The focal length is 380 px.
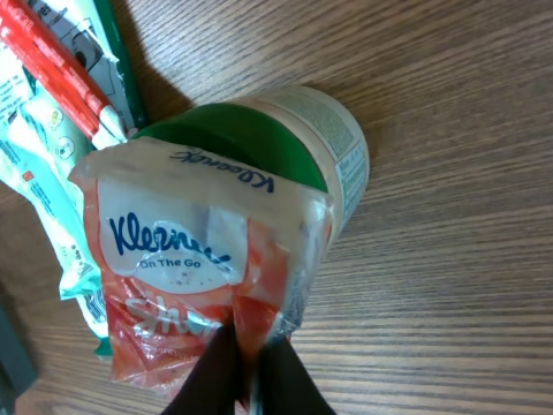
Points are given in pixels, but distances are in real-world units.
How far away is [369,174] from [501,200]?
0.164 feet

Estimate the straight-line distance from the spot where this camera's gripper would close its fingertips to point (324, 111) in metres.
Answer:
0.084

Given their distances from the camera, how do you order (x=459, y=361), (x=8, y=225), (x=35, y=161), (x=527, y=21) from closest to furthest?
(x=527, y=21) < (x=459, y=361) < (x=35, y=161) < (x=8, y=225)

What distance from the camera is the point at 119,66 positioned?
0.184 m

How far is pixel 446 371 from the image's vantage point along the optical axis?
0.188 meters

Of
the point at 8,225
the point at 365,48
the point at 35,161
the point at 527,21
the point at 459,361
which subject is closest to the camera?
the point at 527,21

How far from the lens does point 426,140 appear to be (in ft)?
0.497

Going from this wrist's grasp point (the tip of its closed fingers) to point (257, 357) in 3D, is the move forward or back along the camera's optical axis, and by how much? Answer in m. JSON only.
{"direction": "back", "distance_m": 0.018}

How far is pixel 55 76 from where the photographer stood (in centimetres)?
18.1

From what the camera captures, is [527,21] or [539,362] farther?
[539,362]

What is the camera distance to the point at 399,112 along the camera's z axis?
15.2 cm

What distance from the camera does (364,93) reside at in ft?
0.507

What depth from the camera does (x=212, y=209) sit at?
0.071 metres

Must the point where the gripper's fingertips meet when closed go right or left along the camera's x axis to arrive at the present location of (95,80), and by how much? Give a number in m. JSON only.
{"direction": "left", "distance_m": 0.087}

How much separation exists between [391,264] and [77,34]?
0.631 ft

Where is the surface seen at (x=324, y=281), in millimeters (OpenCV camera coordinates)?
(24, 39, 197)

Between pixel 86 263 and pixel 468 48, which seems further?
pixel 86 263

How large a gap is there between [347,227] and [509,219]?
0.064m

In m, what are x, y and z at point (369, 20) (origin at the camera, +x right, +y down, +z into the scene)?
(0.035, -0.071, 0.144)

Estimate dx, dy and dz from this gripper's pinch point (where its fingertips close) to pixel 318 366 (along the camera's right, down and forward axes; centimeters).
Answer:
(3.1, 5.9, 12.7)

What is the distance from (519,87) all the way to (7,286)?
443mm

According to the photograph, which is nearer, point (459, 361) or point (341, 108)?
point (341, 108)

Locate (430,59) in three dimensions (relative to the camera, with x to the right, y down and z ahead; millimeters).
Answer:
(56, -54, 141)

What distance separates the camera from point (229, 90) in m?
0.178

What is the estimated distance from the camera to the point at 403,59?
144 mm

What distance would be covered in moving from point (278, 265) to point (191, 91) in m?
0.140

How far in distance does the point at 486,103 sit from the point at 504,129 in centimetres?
1.2
